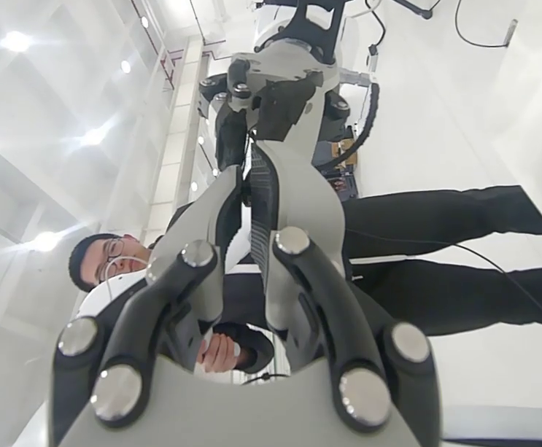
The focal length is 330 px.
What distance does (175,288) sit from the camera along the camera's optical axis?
8.0 cm

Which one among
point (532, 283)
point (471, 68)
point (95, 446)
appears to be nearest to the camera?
point (95, 446)

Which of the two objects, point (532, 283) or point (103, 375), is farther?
point (532, 283)

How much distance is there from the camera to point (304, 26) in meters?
0.222

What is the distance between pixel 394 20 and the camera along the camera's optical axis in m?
2.485

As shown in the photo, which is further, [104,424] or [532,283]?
[532,283]

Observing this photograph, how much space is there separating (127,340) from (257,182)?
65mm

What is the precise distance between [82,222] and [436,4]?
4.830 m

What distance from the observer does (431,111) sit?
2217mm

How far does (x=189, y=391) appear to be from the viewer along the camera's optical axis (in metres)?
0.064

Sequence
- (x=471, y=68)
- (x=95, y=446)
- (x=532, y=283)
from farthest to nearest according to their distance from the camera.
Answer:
(x=471, y=68), (x=532, y=283), (x=95, y=446)

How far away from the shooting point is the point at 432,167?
95.36 inches

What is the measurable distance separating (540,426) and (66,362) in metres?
0.552

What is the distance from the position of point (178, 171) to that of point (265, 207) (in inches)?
230.59

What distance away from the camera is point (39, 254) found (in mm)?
4365

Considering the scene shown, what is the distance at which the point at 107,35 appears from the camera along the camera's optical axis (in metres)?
4.727

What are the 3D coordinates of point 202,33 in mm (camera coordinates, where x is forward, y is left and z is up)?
(6429, 1525, 4216)

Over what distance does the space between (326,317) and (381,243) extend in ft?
2.731

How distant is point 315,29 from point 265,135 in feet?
0.437

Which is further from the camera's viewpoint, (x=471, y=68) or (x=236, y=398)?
(x=471, y=68)

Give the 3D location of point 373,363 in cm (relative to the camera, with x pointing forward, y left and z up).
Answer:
(7.0, -1.9, -2.5)

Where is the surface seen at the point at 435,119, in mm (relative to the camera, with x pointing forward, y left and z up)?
(2183, -1098, 721)

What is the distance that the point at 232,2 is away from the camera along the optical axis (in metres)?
5.841
